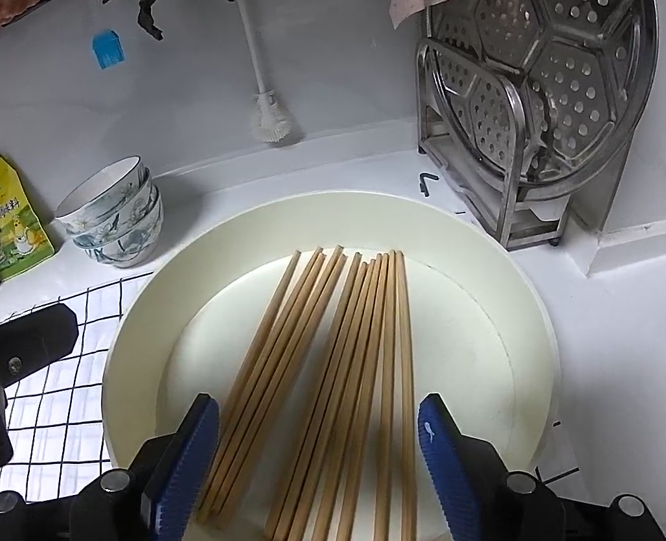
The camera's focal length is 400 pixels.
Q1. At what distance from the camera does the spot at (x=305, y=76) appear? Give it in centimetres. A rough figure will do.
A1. Close to 44 centimetres.

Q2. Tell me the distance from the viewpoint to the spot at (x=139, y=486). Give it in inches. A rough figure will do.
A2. Close to 3 inches.

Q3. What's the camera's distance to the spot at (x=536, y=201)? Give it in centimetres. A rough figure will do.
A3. That's 30 centimetres.

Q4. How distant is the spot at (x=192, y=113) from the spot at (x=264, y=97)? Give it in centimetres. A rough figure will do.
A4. ~9 centimetres

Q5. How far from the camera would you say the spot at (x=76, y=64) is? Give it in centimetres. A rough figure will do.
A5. About 36 centimetres from the camera.

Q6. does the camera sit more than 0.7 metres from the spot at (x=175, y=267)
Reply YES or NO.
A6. NO.

